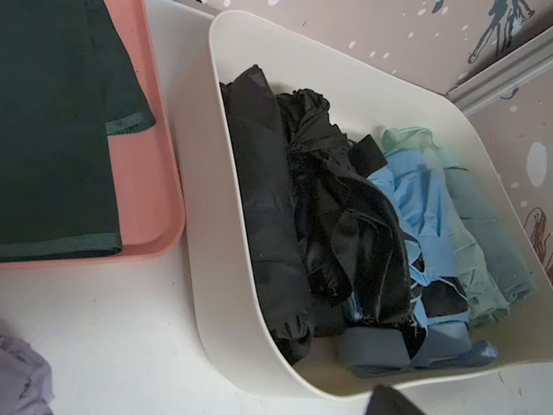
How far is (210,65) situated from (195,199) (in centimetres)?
8.3

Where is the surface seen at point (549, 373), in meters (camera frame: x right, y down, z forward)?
(0.302, 0.178, 0.552)

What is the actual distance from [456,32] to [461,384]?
495 millimetres

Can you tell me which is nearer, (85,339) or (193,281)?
(85,339)

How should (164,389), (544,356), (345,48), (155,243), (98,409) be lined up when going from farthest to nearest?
(345,48)
(544,356)
(155,243)
(164,389)
(98,409)

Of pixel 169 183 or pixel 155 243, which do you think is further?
pixel 169 183

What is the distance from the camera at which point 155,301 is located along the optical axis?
0.788ft

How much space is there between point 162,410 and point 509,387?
40.1cm

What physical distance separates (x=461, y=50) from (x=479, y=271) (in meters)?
0.463

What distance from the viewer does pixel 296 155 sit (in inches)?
11.99

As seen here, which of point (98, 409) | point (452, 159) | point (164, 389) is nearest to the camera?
point (98, 409)

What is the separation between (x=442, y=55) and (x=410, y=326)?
525mm

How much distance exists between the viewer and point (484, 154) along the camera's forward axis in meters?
0.489

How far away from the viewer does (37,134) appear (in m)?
0.213

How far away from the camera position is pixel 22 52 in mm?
223

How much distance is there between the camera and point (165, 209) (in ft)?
0.867

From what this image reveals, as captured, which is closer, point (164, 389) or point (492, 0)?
point (164, 389)

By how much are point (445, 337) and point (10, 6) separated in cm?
40.1

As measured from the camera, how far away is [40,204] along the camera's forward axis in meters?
0.200

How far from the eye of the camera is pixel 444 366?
34.5 centimetres

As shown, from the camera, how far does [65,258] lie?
199 mm

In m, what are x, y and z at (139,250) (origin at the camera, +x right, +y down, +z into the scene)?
(-0.090, 0.026, 0.240)

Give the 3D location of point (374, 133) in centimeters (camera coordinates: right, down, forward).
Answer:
(10.7, -8.4, 49.6)
